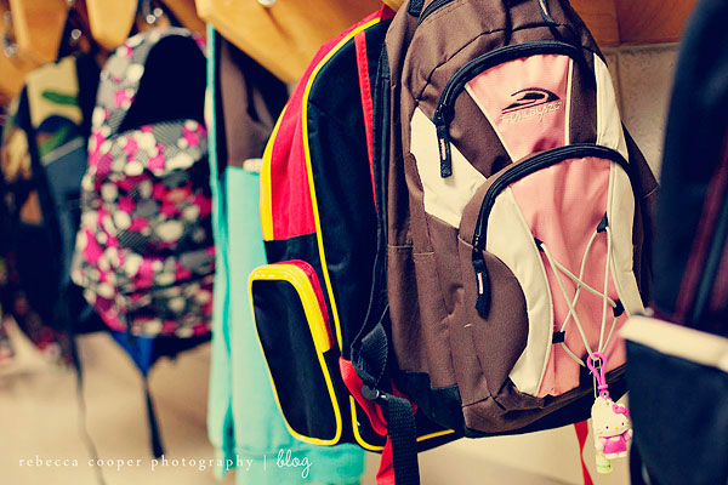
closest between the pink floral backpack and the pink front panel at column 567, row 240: pink front panel
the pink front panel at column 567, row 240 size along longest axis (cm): 18.8
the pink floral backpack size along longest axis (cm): 37.8
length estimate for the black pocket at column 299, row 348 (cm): 18.1
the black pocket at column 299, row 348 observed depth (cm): 95.0
